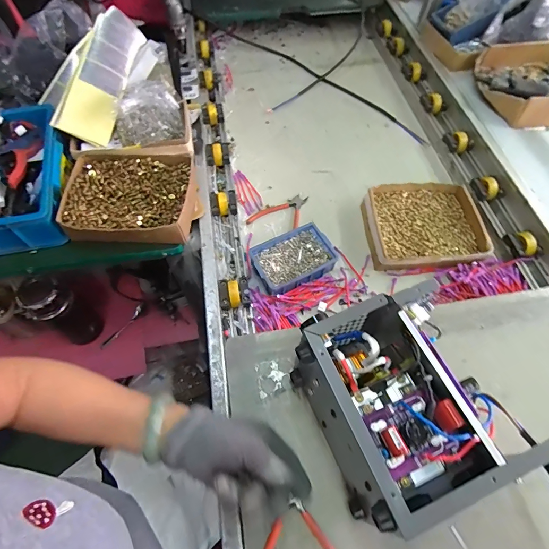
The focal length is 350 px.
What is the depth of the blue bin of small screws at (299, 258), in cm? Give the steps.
Edges: (257, 275), (331, 242)
Actual size ≈ 15.4 cm
Size in pixels = √((331 - 257)² + (275 - 242)²) = 81 px
Distance from the camera = focal length · actual size / size in pixels = 350 · 15.4 / 81 = 66.5 cm
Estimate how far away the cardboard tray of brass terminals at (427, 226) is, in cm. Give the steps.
Edges: (364, 226), (485, 227)
Actual size ≈ 24.6 cm
Size in pixels = √((485 - 364)² + (227 - 226)²) = 121 px
Distance from the camera = focal length · actual size / size in pixels = 350 · 24.6 / 121 = 71.2 cm
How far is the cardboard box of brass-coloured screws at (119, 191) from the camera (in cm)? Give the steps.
Edges: (62, 195), (198, 198)
Actual size ≈ 24.7 cm
Size in pixels = √((198 - 62)² + (198 - 195)²) = 136 px
Distance from the camera = focal length · actual size / size in pixels = 350 · 24.7 / 136 = 63.6 cm
